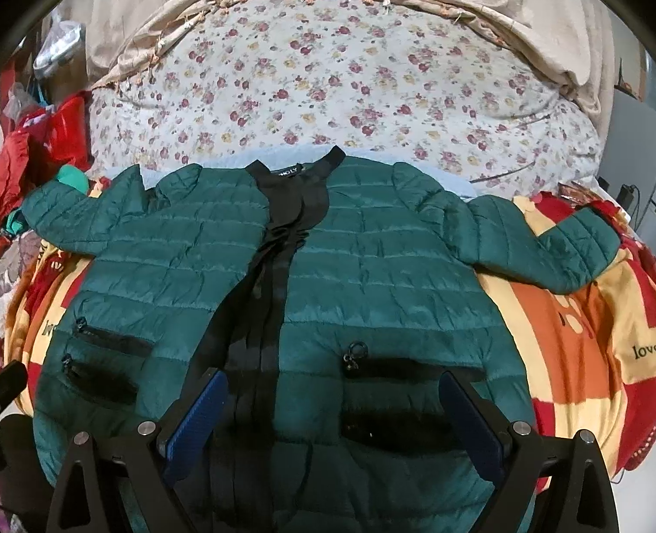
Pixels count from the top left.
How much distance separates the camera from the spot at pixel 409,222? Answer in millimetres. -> around 320 millimeters
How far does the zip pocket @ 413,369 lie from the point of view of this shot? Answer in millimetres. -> around 173 millimeters
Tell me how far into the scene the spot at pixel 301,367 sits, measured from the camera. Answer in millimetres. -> around 173 millimeters
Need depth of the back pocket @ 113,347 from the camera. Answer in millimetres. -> not found
